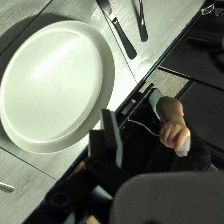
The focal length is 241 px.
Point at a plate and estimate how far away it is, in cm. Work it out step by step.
Location: (55, 87)
Endpoints: (21, 148), (91, 25)
Size in pixels = √((91 - 21)² + (148 - 25)²) = 142 px
Real size ≈ 25.1 cm
Depth = focal length · real size / size in pixels = 241 · 25.1 / 142 = 42.6 cm
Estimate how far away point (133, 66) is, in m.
0.57
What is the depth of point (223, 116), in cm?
222.8
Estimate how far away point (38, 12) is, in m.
0.37
